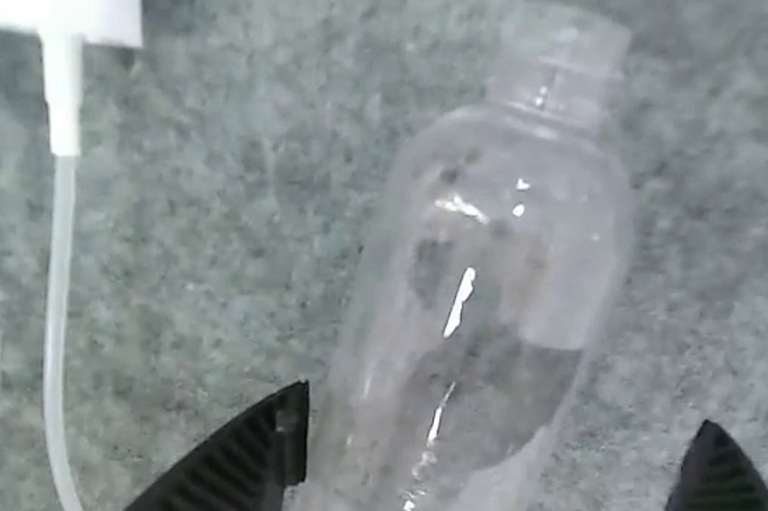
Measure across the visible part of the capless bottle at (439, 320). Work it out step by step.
Actual size: about 5.4 cm
Edge pixels: (352, 284), (577, 379)
Apparent size = sqrt((577 - 352)^2 + (379 - 284)^2) = 244 px
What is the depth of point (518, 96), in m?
0.119
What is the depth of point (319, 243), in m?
0.126
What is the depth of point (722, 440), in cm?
11.2
